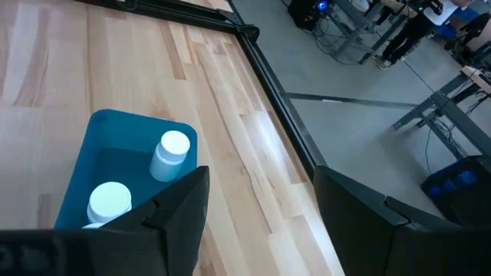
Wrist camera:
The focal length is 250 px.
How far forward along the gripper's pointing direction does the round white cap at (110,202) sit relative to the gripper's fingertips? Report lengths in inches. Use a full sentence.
The along-axis distance from the fingertips to the round white cap at (110,202) works out to 4 in.
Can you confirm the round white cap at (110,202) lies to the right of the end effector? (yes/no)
No
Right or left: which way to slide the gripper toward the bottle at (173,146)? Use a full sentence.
With the gripper as reference, the bottle at (173,146) sits to the left.
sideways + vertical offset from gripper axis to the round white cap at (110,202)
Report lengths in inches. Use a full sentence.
To line the gripper up with the round white cap at (110,202) in its own frame, it should move 5 in to the left and 3 in down.
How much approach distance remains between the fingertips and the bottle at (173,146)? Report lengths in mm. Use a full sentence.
The forward distance from the fingertips along the tool axis to the bottle at (173,146) is 181 mm.
